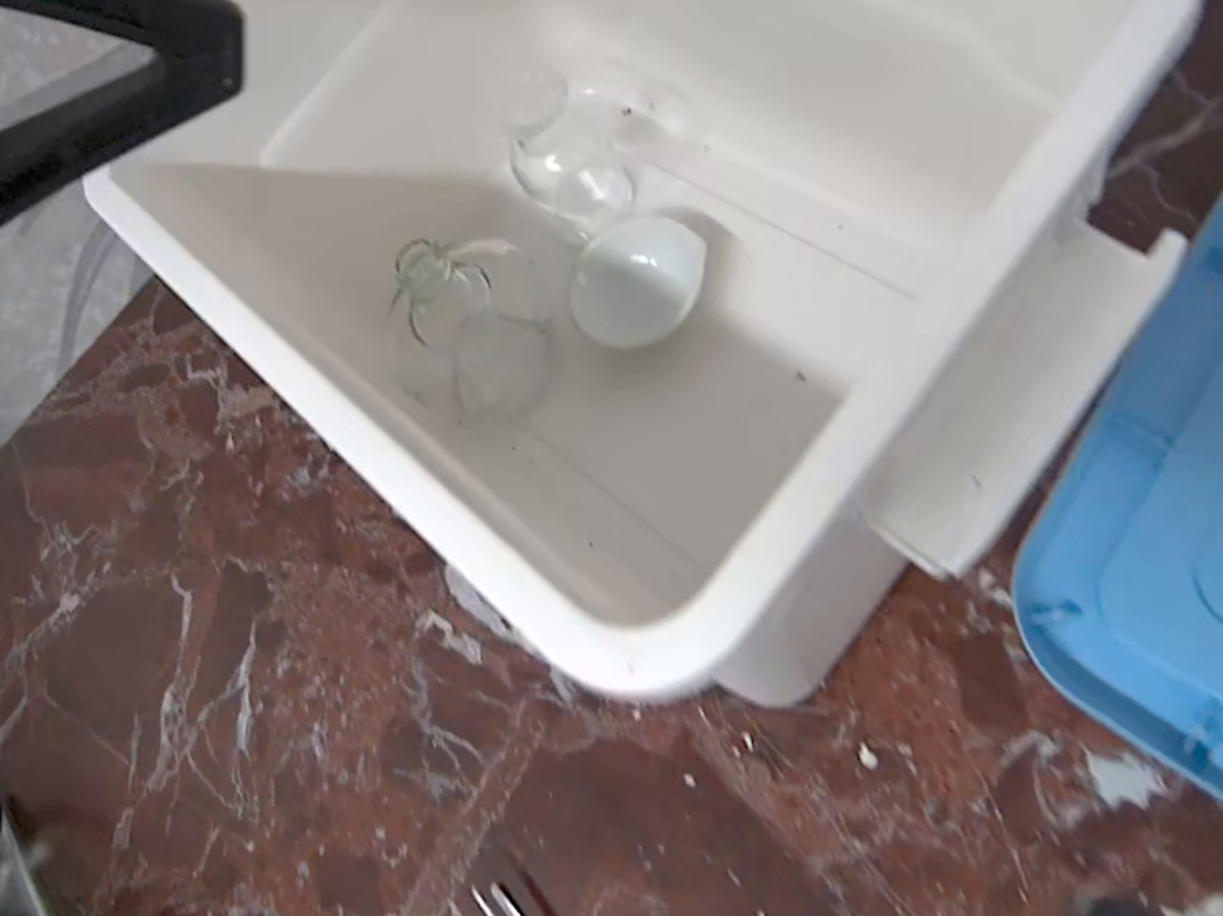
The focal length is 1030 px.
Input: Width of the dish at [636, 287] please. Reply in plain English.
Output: 0.060 meters or so.
